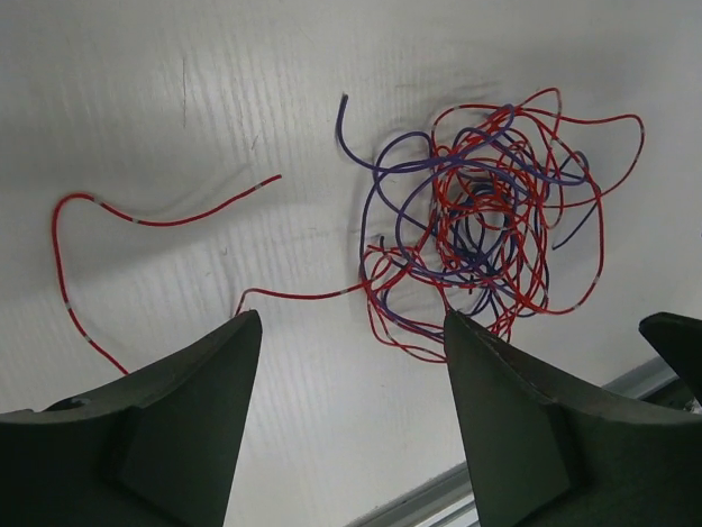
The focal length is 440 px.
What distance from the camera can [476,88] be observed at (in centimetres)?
21.6

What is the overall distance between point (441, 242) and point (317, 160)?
0.272 feet

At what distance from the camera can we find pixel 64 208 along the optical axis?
0.15 meters

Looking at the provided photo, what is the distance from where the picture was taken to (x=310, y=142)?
0.615 feet

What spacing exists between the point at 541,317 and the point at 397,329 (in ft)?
0.41

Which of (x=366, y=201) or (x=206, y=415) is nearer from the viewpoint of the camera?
(x=206, y=415)

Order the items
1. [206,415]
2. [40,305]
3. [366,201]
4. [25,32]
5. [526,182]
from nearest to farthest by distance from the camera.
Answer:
[206,415]
[25,32]
[40,305]
[366,201]
[526,182]

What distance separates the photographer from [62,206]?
0.506ft

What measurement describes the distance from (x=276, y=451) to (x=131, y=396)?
0.18 meters

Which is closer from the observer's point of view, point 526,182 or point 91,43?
point 91,43

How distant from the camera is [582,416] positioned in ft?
0.20

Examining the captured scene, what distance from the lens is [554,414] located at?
0.219 ft

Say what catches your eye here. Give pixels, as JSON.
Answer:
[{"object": "cables", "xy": [488, 228]}]

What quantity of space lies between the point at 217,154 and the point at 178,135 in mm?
16

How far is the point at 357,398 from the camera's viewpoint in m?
0.25

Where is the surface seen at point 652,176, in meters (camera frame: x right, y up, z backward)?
(0.215, 0.062, -0.310)

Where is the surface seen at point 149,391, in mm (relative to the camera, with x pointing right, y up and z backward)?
(-37, -23, -80)

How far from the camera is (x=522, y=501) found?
7.9 cm
